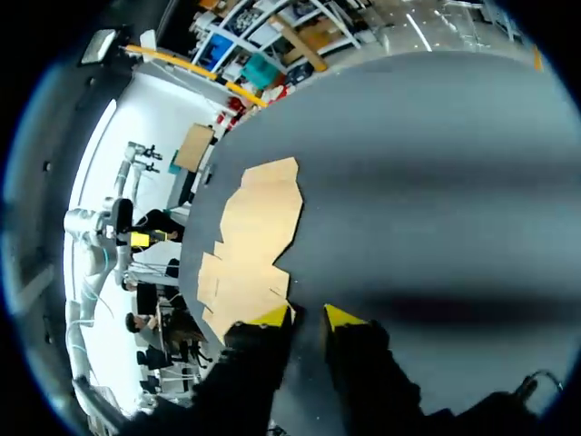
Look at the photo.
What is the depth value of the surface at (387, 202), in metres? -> 0.191 m.
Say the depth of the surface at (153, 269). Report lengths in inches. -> Somewhere near 62.4 in.
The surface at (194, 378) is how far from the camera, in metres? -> About 2.151 m from the camera.
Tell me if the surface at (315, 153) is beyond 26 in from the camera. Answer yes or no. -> No
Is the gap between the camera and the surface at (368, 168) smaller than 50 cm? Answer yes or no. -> Yes
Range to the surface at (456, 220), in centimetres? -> Roughly 13.7 cm from the viewpoint.
